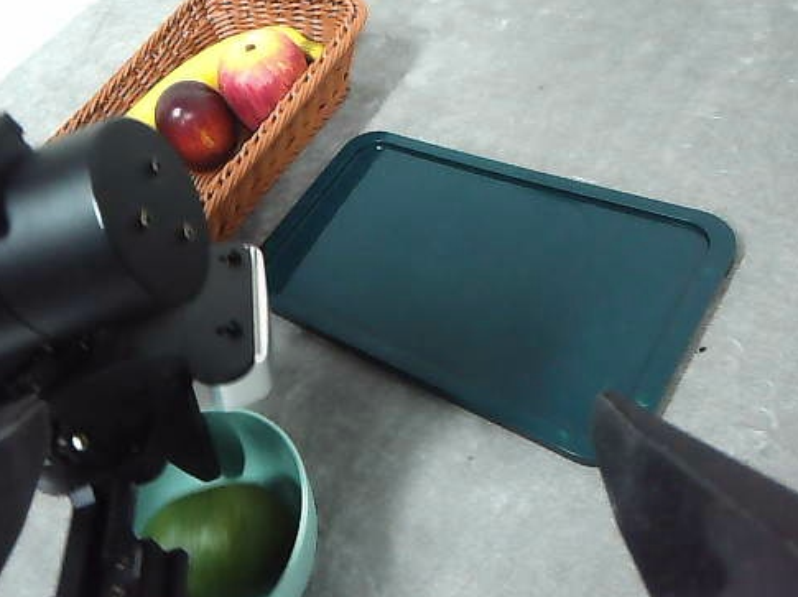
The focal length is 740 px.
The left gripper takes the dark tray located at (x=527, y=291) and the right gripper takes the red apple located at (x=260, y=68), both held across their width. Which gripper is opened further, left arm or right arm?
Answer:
left arm
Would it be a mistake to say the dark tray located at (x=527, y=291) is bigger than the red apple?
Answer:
no
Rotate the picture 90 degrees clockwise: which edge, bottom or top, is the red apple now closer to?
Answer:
top
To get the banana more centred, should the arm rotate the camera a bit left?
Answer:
yes
